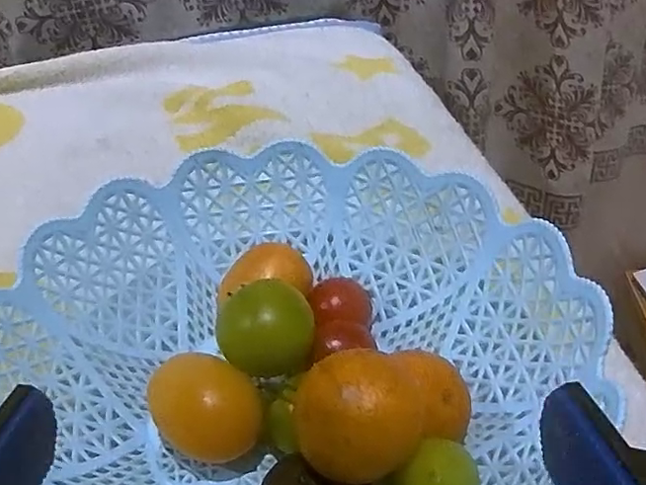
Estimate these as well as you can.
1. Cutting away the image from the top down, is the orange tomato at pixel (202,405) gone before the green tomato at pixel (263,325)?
no
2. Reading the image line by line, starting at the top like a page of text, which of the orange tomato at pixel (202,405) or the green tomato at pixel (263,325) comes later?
the orange tomato
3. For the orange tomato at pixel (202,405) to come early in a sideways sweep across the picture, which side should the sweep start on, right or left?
left
